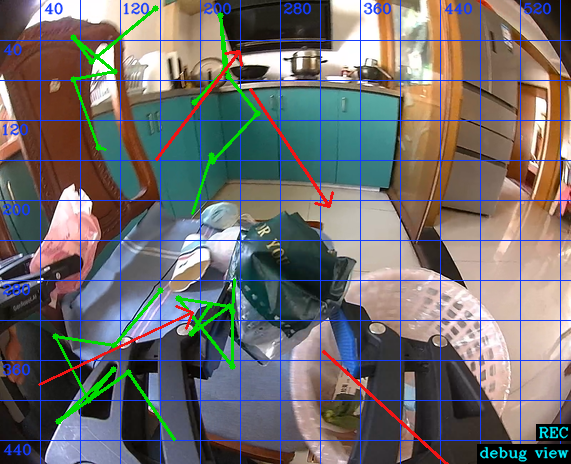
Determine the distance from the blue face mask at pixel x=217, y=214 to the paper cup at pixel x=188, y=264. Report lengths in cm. 15.1 centimetres
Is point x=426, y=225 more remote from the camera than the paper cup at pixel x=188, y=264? Yes
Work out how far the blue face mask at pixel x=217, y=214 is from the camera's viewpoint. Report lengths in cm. 42.9 centimetres
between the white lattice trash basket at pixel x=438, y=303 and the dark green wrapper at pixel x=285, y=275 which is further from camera The white lattice trash basket
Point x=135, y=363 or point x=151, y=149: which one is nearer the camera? Point x=135, y=363
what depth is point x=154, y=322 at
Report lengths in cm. 26.8 centimetres
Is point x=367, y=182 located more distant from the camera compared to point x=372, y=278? Yes
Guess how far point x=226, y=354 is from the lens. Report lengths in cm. 23.2 centimetres
